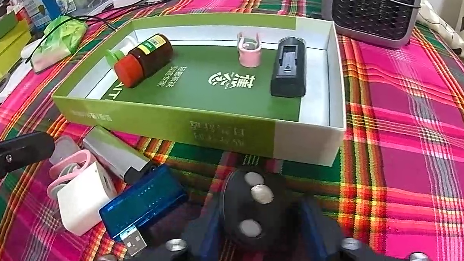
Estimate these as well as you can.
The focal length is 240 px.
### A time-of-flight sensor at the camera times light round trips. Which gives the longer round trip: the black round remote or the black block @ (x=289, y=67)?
the black block

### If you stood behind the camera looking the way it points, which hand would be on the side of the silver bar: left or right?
left

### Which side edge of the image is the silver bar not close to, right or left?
right

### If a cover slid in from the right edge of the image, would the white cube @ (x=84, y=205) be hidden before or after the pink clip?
after

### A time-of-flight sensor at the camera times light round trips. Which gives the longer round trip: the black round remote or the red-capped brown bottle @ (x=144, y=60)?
the red-capped brown bottle

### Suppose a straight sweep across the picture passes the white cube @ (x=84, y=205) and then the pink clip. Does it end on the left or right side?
right

